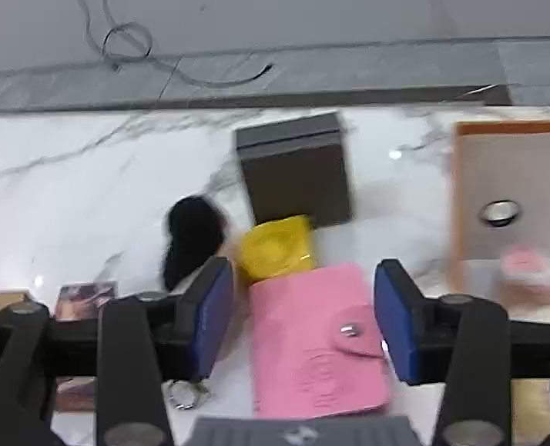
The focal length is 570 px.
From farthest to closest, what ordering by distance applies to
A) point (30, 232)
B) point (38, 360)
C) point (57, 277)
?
point (30, 232) > point (57, 277) > point (38, 360)

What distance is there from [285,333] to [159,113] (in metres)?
0.298

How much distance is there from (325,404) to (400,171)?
20.7 centimetres

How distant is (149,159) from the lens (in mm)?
503

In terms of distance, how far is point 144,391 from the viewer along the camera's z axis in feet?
0.239

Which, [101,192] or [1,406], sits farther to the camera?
[101,192]

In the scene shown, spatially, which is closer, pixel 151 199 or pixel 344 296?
pixel 344 296

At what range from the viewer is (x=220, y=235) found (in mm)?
320

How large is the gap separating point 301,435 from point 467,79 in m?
1.226

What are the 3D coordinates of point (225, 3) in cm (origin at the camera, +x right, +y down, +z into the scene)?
(-12.2, -51.5, 129.9)

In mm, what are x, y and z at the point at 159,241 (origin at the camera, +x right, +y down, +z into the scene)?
(-86, 15, 432)

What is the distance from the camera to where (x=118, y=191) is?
0.482 metres

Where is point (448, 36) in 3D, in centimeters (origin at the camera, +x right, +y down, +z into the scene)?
(40.9, -43.2, 126.9)

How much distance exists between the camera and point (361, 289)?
1.134 ft

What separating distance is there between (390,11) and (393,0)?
2.8 cm

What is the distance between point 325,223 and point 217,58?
1079 millimetres

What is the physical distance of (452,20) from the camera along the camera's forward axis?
123.7cm

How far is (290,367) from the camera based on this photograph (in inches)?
12.58

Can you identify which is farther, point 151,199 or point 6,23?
point 6,23

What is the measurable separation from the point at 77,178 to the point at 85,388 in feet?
0.775

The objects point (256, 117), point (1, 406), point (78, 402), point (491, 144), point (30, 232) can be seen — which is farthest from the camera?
point (256, 117)

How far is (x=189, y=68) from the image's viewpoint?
1.385 metres

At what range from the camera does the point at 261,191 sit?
38.6 centimetres
